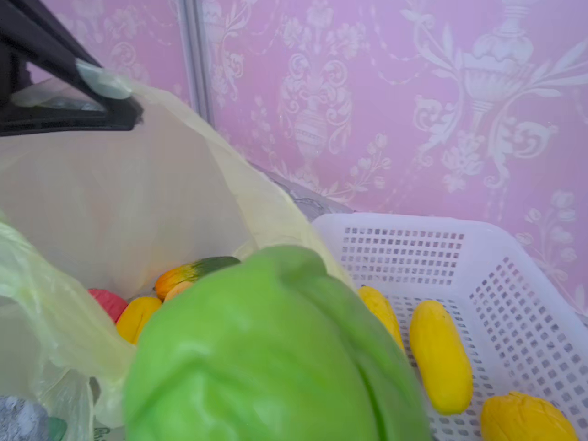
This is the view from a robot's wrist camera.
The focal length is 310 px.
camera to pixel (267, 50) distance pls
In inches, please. Around 24.2in.
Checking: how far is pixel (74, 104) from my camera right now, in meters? Roughly 0.170m.
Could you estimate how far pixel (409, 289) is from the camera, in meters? I'd say 0.457m.
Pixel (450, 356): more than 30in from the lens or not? No
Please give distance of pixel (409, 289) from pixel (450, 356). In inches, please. I get 5.1in.
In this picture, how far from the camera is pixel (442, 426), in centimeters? Depth: 32.7cm.
